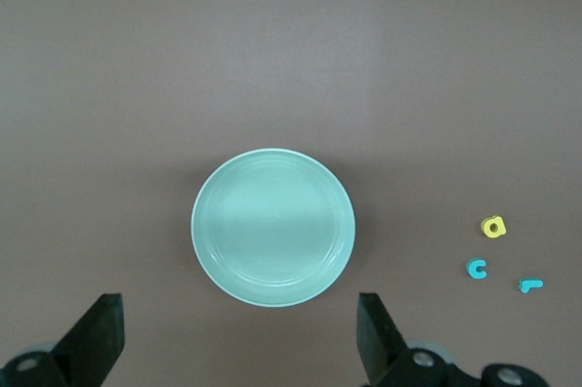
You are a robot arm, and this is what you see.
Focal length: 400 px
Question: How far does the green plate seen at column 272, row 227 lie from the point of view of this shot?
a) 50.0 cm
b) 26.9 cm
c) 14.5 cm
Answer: a

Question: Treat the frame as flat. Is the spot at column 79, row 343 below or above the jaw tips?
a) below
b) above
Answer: a

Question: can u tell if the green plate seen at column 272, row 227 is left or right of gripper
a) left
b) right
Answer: b

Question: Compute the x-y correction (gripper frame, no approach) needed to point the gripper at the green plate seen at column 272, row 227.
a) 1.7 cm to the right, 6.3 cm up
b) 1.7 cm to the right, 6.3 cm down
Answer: b

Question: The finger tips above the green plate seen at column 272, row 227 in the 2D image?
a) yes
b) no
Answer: b

